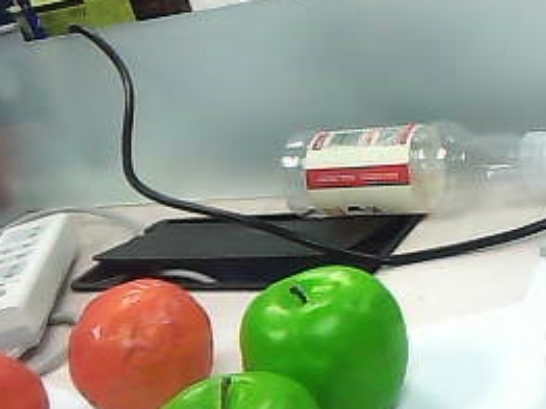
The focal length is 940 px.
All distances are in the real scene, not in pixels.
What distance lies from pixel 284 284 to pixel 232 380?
7.7cm

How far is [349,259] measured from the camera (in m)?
0.62

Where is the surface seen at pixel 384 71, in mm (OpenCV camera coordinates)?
(81, -97, 685)

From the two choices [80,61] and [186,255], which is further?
[80,61]

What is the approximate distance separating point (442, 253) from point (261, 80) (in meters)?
0.23

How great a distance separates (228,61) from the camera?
755 mm

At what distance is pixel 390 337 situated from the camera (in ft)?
1.46

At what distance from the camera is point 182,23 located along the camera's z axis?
0.76m

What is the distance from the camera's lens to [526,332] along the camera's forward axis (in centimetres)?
48.9

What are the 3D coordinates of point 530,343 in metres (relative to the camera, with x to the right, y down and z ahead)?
(0.133, 0.072, 0.479)

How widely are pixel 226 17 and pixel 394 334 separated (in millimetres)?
364

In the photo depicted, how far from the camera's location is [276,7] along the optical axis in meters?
0.71

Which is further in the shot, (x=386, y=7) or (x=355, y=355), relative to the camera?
(x=386, y=7)

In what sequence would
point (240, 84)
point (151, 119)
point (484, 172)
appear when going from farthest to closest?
point (151, 119) → point (240, 84) → point (484, 172)

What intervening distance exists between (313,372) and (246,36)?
0.37 m

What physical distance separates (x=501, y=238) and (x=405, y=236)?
0.08m

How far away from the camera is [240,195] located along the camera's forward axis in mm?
819

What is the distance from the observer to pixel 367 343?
1.429 feet

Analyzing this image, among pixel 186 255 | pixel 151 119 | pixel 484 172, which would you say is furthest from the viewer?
pixel 151 119

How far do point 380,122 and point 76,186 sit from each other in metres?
0.34

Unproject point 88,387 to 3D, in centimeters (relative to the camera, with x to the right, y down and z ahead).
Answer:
(-9.4, 9.4, 51.1)

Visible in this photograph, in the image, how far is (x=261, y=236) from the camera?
702 millimetres

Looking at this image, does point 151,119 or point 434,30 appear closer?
point 434,30
